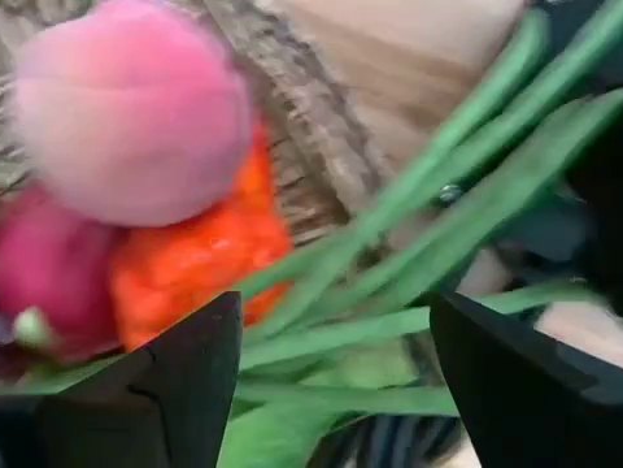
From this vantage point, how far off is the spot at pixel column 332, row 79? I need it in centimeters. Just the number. 24.3
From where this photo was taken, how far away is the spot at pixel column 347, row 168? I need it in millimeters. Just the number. 258
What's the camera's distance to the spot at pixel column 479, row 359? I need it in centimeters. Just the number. 8.2
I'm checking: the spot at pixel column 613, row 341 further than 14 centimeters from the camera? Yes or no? yes
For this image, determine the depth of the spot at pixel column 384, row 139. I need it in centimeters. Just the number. 25.0
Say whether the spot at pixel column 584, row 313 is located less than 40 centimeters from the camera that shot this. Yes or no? yes
